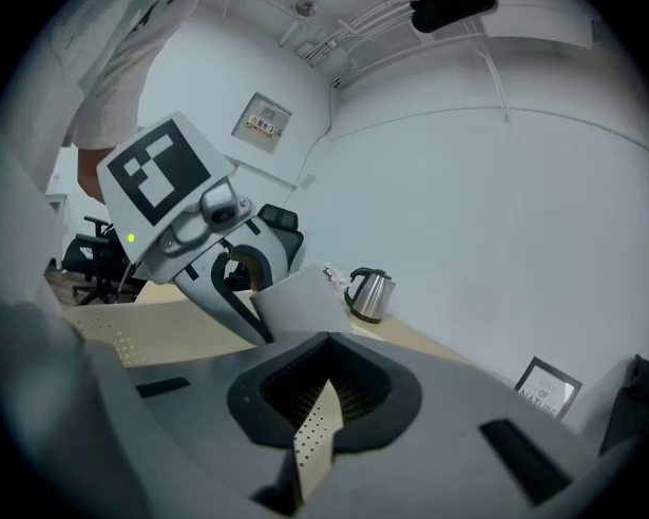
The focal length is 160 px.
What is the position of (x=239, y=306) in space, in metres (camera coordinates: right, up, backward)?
(-0.078, -0.043, -0.134)

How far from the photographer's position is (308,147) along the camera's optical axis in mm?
1517

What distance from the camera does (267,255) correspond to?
5.89 inches

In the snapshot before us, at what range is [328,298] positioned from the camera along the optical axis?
161 millimetres

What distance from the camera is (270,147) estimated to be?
133.7 centimetres

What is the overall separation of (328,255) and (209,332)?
1.02 m

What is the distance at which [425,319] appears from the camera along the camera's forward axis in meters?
0.68

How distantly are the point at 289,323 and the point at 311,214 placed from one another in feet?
4.75

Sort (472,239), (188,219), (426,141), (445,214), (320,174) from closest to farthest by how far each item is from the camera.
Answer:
1. (188,219)
2. (472,239)
3. (445,214)
4. (426,141)
5. (320,174)

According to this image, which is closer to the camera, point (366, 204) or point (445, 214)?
point (445, 214)

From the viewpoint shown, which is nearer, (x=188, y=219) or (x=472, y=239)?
(x=188, y=219)

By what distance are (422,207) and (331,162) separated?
3.295 feet

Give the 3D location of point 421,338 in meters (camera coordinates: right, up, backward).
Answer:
(0.436, -0.356, -0.612)

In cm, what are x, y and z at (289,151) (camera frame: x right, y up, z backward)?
(-36.1, 111.6, -144.4)

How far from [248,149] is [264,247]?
63.98 inches

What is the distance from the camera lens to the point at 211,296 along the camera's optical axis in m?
0.12

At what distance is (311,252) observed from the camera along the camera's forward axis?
4.664 feet

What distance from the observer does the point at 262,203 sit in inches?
59.26

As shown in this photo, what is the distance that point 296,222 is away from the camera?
1.30 meters

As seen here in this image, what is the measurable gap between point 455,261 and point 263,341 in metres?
0.81

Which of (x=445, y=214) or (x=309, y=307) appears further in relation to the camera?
(x=445, y=214)

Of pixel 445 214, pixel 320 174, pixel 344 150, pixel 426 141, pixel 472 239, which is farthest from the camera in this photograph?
pixel 320 174

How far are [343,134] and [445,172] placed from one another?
1.10m
